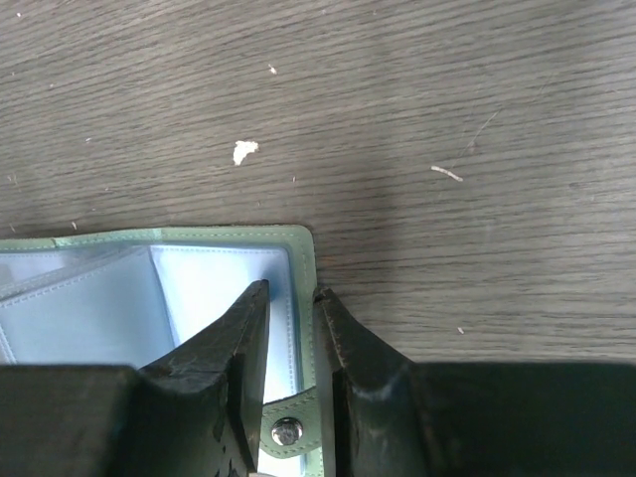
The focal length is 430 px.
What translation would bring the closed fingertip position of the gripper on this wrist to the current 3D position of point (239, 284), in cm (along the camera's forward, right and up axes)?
(0.4, -1.8, 0.3)

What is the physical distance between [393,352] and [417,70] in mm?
79

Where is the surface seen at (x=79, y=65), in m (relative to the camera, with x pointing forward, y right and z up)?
(0.148, -0.084, 0.062)

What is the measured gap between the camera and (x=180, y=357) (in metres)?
0.08

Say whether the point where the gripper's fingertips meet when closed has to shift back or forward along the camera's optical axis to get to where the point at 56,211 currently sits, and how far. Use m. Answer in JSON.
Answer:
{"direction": "forward", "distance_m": 0.021}

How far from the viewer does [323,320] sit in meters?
0.11

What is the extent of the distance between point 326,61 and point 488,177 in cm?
5.8

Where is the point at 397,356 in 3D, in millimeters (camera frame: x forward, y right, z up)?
(87, 16, -24)

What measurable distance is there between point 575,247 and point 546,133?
0.111 feet

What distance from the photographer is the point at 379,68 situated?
124 mm

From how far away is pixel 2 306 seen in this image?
0.382 feet

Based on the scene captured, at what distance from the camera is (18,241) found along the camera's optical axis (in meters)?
0.17

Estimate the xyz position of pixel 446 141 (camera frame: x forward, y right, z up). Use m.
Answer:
(0.125, 0.037, 0.028)

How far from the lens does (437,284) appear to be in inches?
5.43

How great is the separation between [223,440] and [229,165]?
98 millimetres

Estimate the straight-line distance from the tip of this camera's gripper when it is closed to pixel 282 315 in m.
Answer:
0.008

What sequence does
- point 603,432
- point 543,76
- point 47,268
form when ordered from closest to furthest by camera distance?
point 603,432 < point 543,76 < point 47,268

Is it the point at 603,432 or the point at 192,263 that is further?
the point at 192,263

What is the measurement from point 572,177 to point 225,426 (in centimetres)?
11.0

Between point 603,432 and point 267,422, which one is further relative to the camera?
point 267,422

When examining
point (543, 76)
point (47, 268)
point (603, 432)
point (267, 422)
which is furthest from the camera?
point (47, 268)

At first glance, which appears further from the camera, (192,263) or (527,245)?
(192,263)

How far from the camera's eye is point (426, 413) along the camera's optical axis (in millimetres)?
34

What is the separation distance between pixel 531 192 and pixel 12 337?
0.15m

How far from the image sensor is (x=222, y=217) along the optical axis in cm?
15.1

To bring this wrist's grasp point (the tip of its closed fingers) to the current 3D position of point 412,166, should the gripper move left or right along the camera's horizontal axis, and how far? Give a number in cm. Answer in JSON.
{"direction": "right", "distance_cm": 3.8}

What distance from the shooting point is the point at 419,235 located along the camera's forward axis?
0.443 feet
